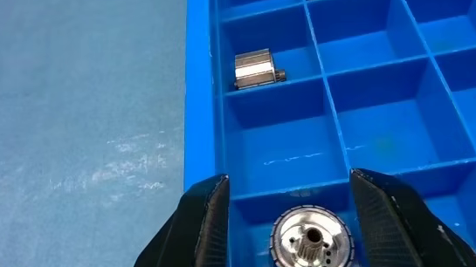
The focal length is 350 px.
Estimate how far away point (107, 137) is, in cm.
22.2
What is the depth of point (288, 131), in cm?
19.3
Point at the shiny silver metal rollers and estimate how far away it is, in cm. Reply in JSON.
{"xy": [312, 245], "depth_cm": 13.7}
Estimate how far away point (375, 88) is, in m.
0.178
